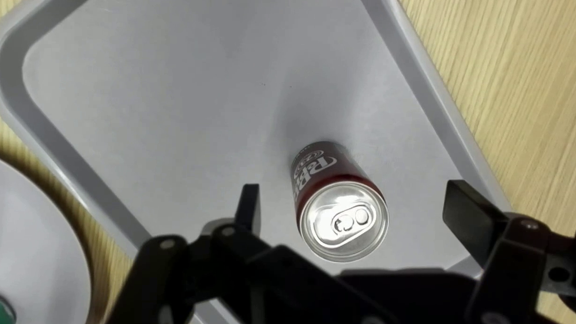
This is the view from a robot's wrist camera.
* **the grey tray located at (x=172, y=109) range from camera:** 28.9 centimetres
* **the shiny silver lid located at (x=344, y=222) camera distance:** 20.7 centimetres
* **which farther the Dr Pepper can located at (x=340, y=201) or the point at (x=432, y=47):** The point at (x=432, y=47)
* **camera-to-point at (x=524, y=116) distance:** 30.1 centimetres
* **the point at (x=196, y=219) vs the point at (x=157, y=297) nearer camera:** The point at (x=157, y=297)
